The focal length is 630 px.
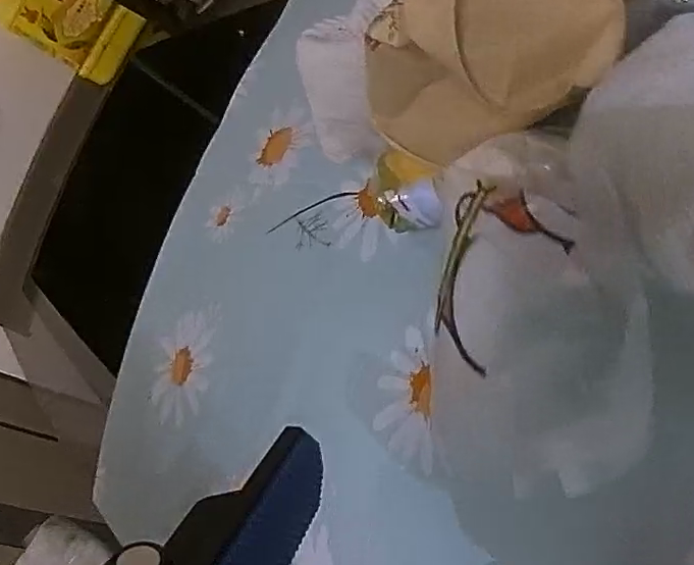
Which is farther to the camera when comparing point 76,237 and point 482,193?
point 76,237

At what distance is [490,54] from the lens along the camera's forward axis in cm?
14.1

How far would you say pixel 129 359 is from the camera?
0.403 metres

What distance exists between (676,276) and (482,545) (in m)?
0.114

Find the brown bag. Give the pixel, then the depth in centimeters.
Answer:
(501, 38), 14.1 centimeters

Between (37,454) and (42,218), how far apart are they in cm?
36.0

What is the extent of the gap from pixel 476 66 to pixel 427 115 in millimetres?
54

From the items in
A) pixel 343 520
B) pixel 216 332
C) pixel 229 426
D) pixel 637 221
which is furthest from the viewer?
pixel 216 332

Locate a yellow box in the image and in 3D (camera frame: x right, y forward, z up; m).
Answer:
[68,7], at (-0.376, 0.688, 0.332)

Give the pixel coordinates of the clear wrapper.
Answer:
(542, 374)

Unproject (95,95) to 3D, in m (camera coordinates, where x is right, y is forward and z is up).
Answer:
(-0.347, 0.762, 0.237)

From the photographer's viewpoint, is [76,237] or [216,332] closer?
[216,332]

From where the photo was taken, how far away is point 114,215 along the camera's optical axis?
78.1 centimetres

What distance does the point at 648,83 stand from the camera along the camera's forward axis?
0.124 metres

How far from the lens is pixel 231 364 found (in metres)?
0.316

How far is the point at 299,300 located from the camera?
0.293 m

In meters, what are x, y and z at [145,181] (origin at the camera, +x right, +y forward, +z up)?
(-0.273, 0.796, 0.129)

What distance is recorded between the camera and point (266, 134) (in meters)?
0.375

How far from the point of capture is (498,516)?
0.184m

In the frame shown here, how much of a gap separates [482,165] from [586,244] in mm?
61
